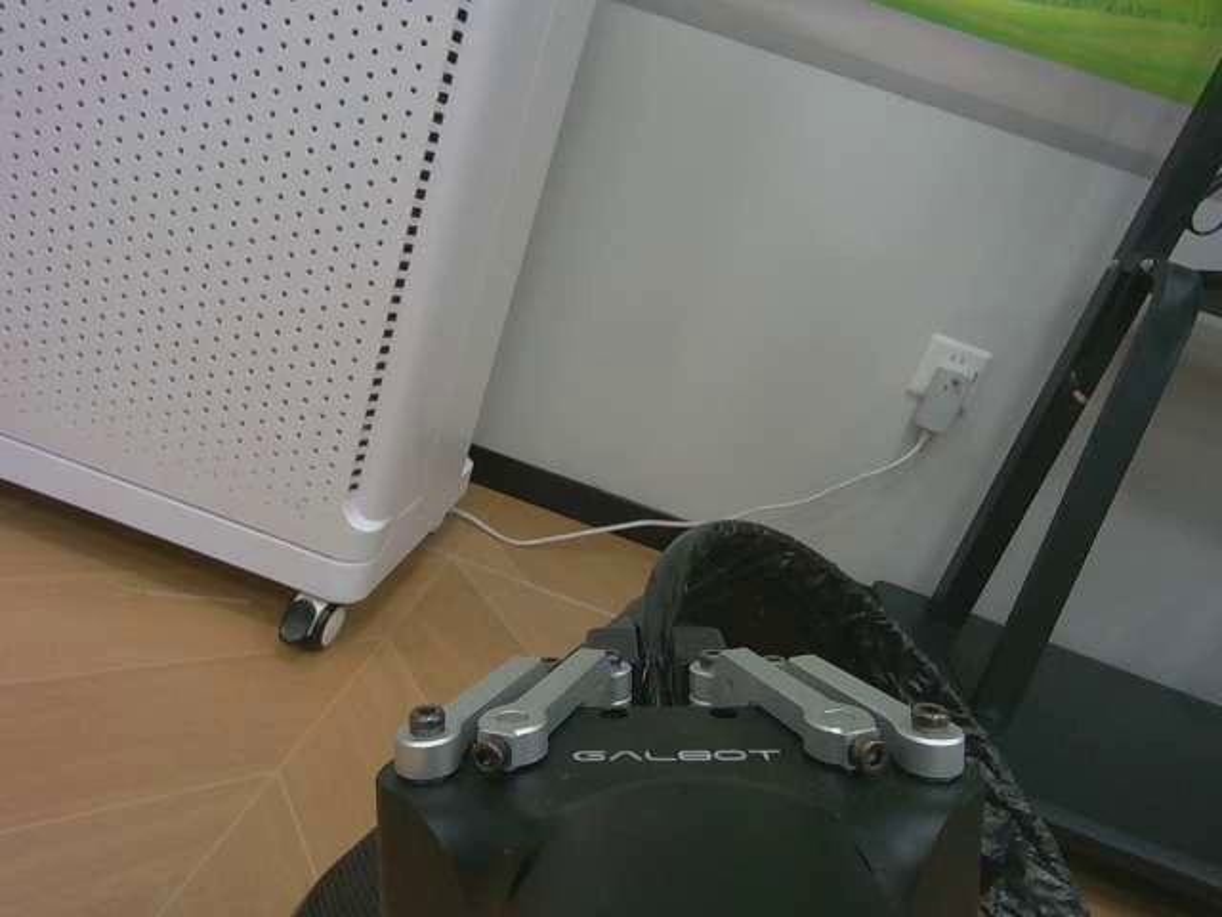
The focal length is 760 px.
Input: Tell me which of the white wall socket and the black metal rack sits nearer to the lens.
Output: Going with the black metal rack.
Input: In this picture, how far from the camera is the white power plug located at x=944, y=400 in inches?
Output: 39.2 inches.
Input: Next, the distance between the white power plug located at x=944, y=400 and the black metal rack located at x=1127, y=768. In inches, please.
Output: About 18.6 inches apart.
